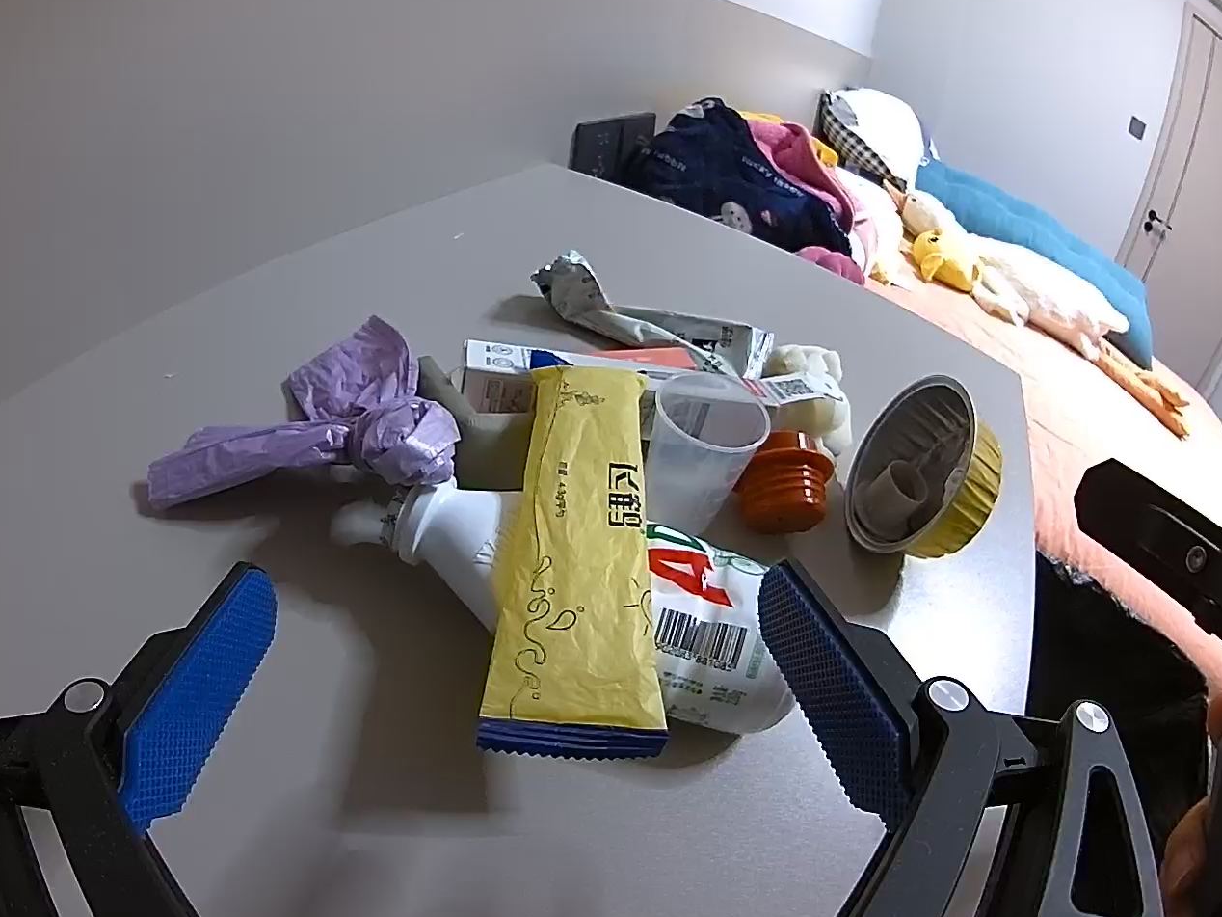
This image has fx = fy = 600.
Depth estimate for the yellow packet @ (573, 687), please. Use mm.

~139 mm.

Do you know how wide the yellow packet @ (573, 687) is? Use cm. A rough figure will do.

~4 cm.

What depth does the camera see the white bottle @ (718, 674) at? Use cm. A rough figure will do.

~15 cm.

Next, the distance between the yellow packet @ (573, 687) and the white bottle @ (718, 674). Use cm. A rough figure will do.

~5 cm.

